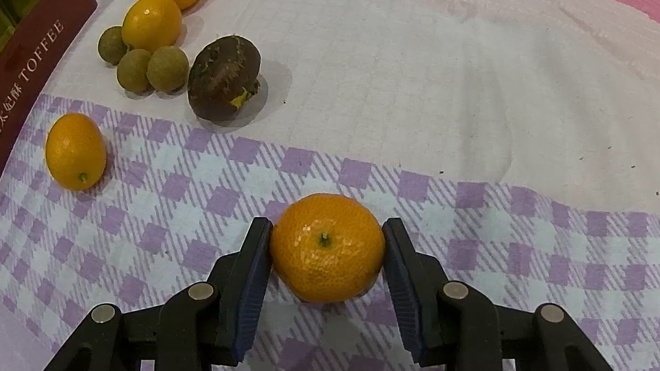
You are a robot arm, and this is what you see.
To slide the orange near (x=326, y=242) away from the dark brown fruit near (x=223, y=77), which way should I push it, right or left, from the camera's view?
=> right
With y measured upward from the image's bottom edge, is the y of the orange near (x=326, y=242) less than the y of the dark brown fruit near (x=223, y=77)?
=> yes
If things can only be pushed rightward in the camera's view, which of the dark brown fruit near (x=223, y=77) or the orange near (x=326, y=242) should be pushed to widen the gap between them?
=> the orange
